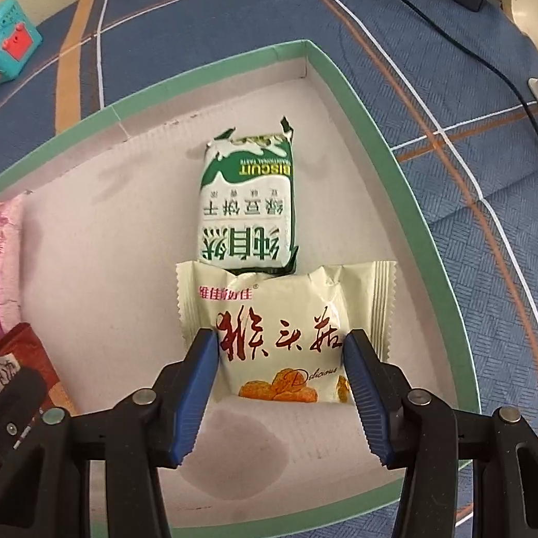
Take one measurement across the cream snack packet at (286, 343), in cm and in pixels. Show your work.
Real span ≈ 4.9 cm
Endpoints: (286, 275), (286, 401)
Span in the image = 401 - 275 = 126 px
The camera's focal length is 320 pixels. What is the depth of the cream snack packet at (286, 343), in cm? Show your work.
Depth = focal length · real span / span in the image = 320 · 4.9 / 126 = 12.4 cm
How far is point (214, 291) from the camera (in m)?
0.124
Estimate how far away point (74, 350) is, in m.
0.146
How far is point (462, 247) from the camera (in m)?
0.145
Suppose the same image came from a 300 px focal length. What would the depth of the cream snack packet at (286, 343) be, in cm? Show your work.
Depth = focal length · real span / span in the image = 300 · 4.9 / 126 = 11.7 cm
